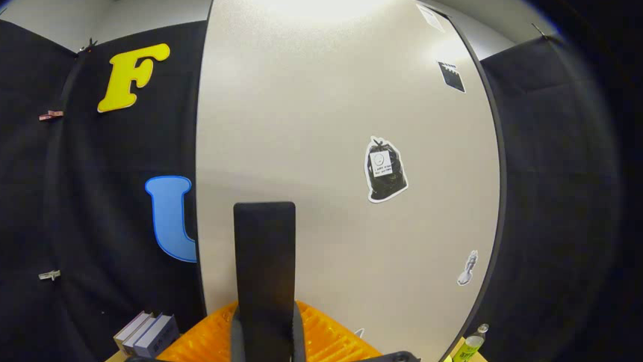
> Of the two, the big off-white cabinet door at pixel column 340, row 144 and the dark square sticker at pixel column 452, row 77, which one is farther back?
The dark square sticker.
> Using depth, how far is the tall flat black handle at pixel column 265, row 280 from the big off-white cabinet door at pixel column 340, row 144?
13.0 cm.
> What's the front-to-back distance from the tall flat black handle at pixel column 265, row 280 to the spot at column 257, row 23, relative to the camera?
5.3 cm.
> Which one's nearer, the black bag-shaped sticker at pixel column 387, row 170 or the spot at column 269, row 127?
The spot at column 269, row 127.
